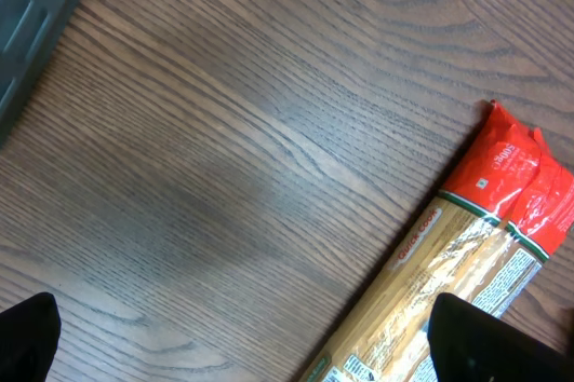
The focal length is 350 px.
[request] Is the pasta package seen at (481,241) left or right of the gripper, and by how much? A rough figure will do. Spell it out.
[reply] fifteen centimetres right
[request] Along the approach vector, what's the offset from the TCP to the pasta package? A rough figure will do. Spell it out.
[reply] eleven centimetres
